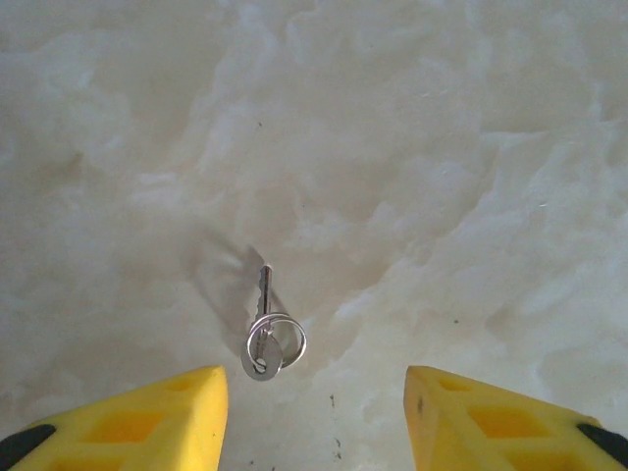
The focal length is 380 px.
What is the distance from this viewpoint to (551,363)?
0.450 feet

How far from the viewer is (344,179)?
0.14 m

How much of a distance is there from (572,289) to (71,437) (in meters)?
0.15

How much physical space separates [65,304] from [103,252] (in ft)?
0.08

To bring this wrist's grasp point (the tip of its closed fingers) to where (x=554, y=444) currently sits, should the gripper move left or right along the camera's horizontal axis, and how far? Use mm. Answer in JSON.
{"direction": "right", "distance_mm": 36}

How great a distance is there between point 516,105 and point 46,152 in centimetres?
17.5

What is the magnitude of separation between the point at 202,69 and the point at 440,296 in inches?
4.74

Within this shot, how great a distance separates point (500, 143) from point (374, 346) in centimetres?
8.7

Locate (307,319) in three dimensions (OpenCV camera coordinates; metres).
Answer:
(-0.003, 0.030, 0.139)

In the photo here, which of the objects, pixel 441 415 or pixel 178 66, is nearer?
pixel 441 415

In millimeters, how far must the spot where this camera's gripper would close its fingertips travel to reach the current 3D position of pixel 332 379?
48

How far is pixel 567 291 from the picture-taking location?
13.7 centimetres

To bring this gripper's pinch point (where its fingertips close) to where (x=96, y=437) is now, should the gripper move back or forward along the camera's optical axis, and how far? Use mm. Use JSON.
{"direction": "back", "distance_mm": 30}

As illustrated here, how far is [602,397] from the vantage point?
0.449 ft

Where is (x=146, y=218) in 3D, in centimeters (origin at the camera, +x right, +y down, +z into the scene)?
(-6.2, -0.6, 14.0)

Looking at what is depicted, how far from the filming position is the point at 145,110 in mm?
141

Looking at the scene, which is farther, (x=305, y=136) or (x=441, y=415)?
(x=305, y=136)

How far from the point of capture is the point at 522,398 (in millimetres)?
72

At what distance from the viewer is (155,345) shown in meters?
0.14

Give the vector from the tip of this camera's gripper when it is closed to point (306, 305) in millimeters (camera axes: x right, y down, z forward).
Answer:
(-4, -10, 45)

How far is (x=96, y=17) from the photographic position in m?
0.14

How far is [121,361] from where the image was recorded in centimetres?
13.9

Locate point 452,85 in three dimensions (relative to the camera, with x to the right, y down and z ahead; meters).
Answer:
(0.050, -0.055, 0.140)

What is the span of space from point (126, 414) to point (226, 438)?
0.08 m
